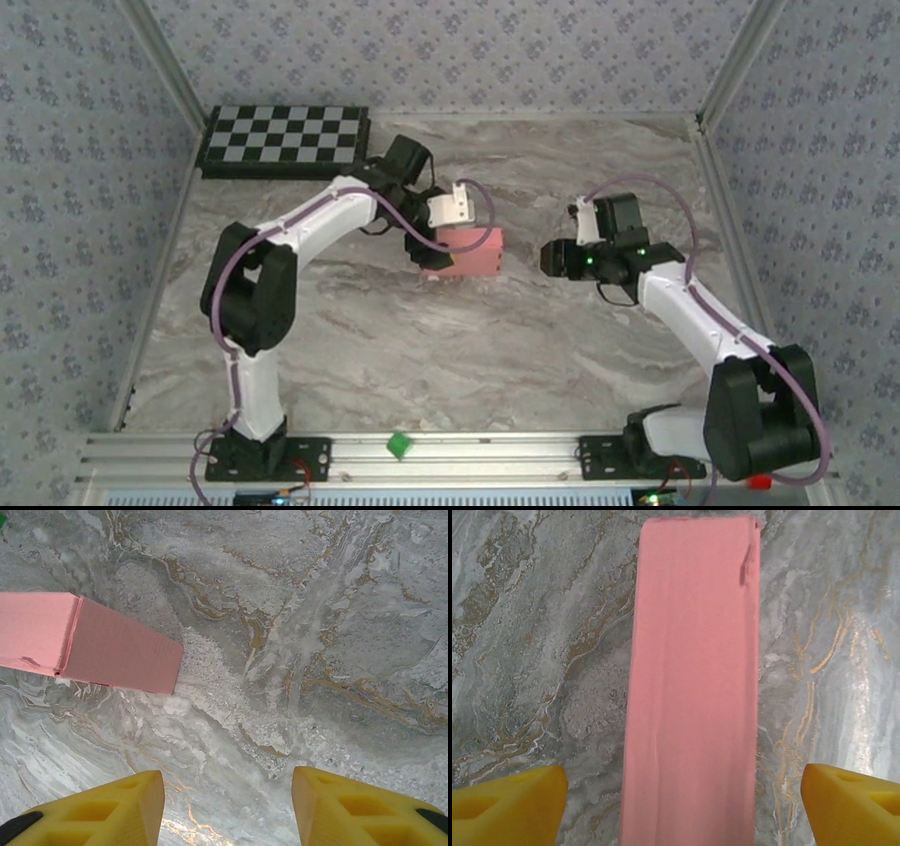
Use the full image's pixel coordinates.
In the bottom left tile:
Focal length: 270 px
Where do I need to move, side to side and up and down, to be pointing at the box seen at x=105, y=647?

left 67 mm / up 23 mm

From the tips of the fingers, how far forward along the approach axis is the box seen at x=105, y=647?

74 mm

